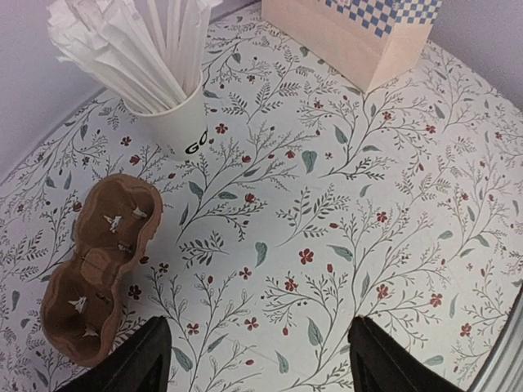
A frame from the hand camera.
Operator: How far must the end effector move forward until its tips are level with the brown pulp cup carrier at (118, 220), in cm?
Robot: Only counting the approach direction, the brown pulp cup carrier at (118, 220) is forward of the fingertip plane by 20.7 cm.
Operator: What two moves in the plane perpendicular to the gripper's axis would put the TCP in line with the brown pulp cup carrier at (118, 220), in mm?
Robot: The sideways and vertical offset from the gripper's axis to the brown pulp cup carrier at (118, 220) is 175 mm left and 80 mm down.
